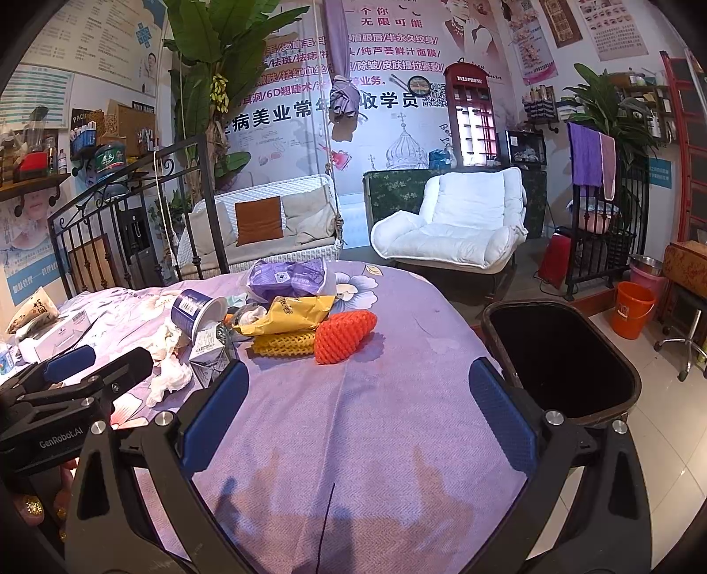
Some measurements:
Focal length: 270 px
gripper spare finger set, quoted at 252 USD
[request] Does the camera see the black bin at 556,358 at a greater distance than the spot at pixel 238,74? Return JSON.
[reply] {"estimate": false}
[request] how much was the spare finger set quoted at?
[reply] It was quoted at 252 USD.
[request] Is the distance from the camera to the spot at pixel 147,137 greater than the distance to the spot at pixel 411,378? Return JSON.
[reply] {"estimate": true}
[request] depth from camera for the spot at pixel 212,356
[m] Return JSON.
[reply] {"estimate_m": 0.25}
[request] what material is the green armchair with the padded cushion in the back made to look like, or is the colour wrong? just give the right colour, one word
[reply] White
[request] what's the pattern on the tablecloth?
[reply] It has a floral print with large flowers.
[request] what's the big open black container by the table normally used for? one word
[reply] Trash
